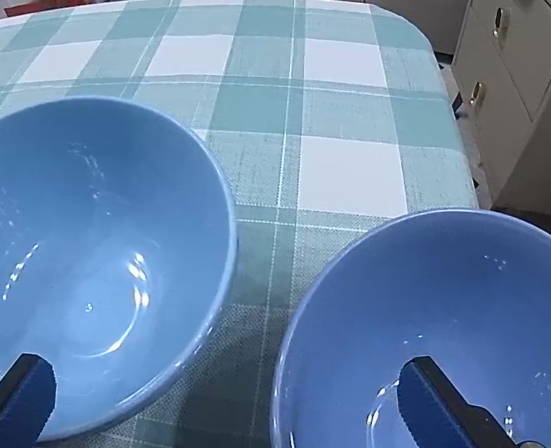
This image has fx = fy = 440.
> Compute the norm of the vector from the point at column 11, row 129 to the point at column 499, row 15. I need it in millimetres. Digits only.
719
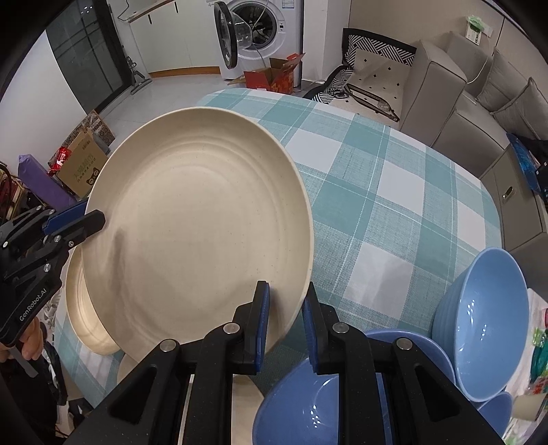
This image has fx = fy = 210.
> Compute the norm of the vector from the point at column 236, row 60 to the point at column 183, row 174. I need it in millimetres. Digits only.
1056
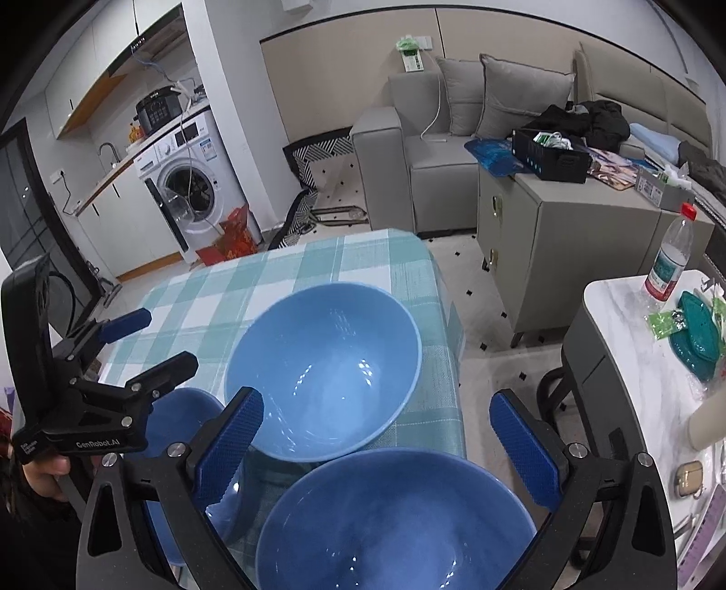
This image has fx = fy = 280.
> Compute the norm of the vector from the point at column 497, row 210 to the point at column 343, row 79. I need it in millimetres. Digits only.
1275
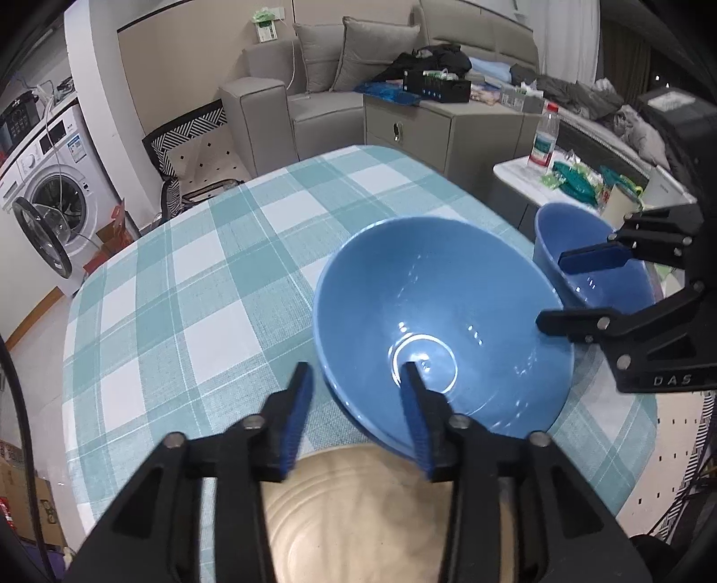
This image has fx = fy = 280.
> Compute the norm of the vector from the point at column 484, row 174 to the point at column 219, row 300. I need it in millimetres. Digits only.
788
